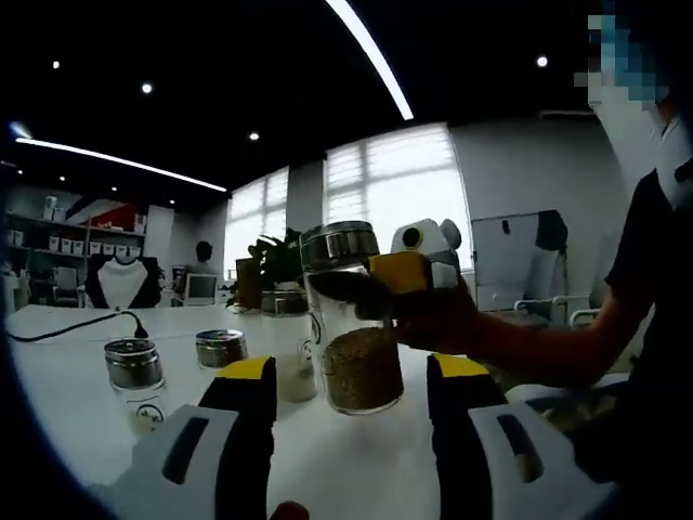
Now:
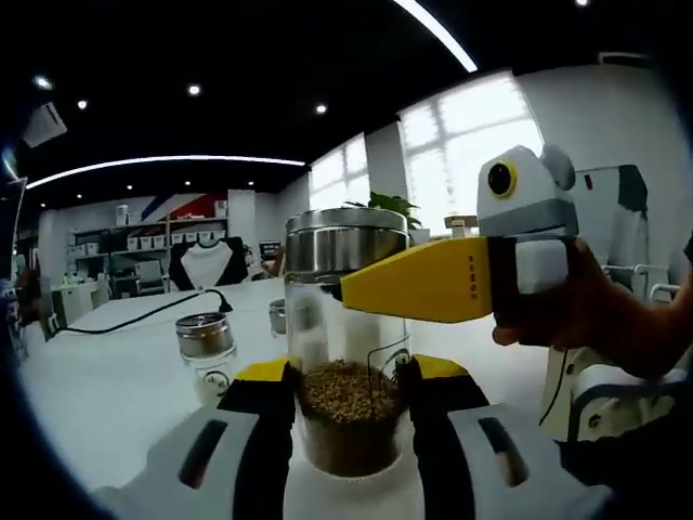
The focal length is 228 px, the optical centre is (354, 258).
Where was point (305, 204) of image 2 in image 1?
[221, 232]
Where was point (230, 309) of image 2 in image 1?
[145, 335]
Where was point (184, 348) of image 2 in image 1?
[114, 376]
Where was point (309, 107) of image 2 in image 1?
[244, 133]
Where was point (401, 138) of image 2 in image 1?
[324, 176]
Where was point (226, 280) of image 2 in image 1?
[139, 302]
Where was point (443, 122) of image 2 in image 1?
[368, 166]
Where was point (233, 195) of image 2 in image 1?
[153, 211]
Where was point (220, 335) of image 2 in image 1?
[150, 365]
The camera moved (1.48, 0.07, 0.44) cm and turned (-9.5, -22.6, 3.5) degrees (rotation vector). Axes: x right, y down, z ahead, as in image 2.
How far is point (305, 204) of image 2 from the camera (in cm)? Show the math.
Match in image 1: (221, 232)
Lens distortion: too large to triangulate
Depth by eye ≈ 453.4 cm
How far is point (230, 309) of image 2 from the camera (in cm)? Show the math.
Match in image 1: (145, 335)
Lens distortion: too large to triangulate
Depth by eye ≈ 47.3 cm
